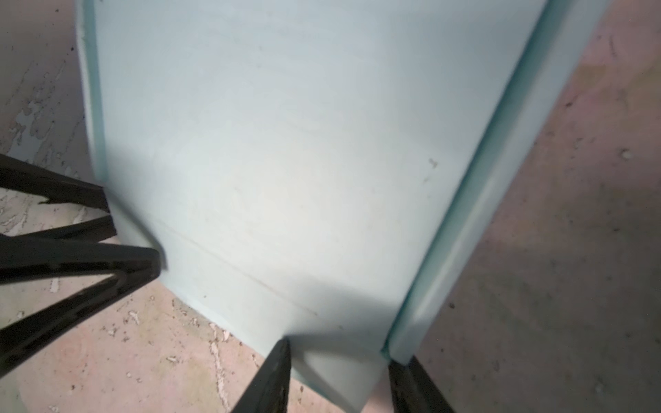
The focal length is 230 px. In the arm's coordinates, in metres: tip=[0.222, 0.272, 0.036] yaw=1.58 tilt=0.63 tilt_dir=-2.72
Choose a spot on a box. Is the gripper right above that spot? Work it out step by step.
Box: at (286, 143)
Going straight down, the gripper lands at: (333, 349)
Gap right in the image: about -0.003 m
Gap up in the image: about 0.068 m
Image right, in the arm's axes = (cos(yaw), sin(yaw)) = (cos(1.58), sin(1.58)) = (-0.009, 1.000)
Image up, in the arm's axes = (-sin(yaw), cos(yaw)) = (-1.000, -0.009)
Move = gap right * image right + gap up * image up = -0.003 * (-0.009, 1.000) + 0.068 * (-1.000, -0.009) = (-0.068, -0.004) m
Target = tip + move = (0.222, 0.272) + (-0.068, -0.004) = (0.154, 0.268) m
Distance to move = sqrt((-0.068)^2 + (-0.004)^2) = 0.068 m
Lined up (within 0.02 m)? 0.068 >= 0.02, so no
